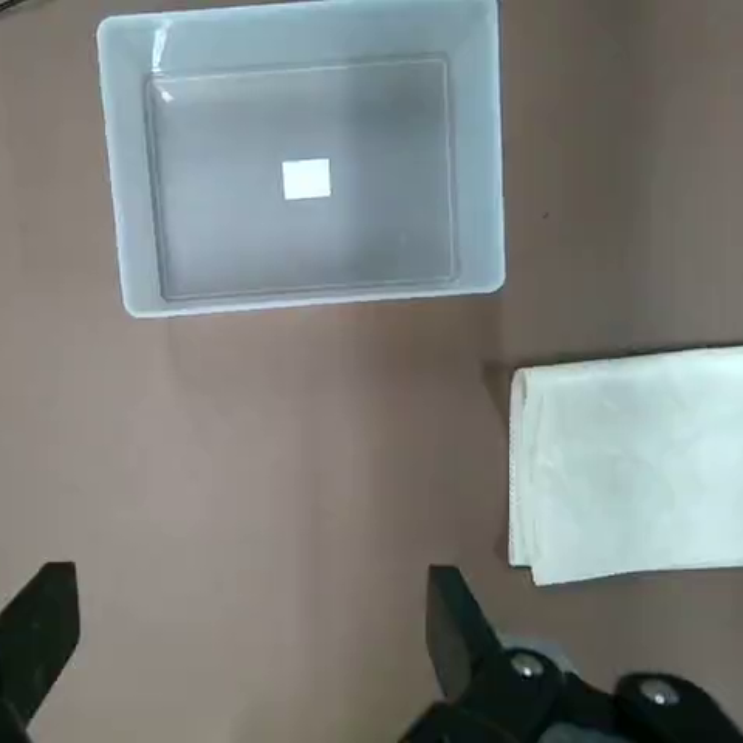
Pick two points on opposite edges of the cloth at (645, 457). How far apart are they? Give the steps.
Physical size ≈ 22.5 cm
Opposite edges: (636, 357), (656, 568)
Apparent size = √((656 − 636)² + (568 − 357)²) = 212 px
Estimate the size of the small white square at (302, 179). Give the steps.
Physical size ≈ 4.6 cm
Opposite edges: (284, 181), (330, 177)
Apparent size = √((330 − 284)² + (181 − 177)²) = 46 px
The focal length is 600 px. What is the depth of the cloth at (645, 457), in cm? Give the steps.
Depth = focal length × physical size / apparent size = 600 × 22.5 / 212 = 63.7 cm
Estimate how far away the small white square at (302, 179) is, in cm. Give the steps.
Depth = focal length × physical size / apparent size = 600 × 4.6 / 46 = 60.0 cm
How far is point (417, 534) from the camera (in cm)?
63.5
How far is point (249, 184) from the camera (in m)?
0.59
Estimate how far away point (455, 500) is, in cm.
63.0
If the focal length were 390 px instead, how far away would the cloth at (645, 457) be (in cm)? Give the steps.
Depth = focal length × physical size / apparent size = 390 × 22.5 / 212 = 41.4 cm
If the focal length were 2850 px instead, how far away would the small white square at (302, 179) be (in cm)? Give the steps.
Depth = focal length × physical size / apparent size = 2850 × 4.6 / 46 = 285.0 cm
